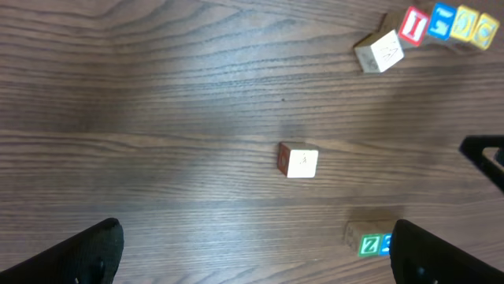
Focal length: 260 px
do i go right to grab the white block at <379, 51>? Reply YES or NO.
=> YES
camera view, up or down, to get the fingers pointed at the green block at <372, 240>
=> down
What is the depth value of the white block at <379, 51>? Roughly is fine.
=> 249 mm
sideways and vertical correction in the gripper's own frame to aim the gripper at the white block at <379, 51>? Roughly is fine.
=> right: 124 mm, up: 42 mm
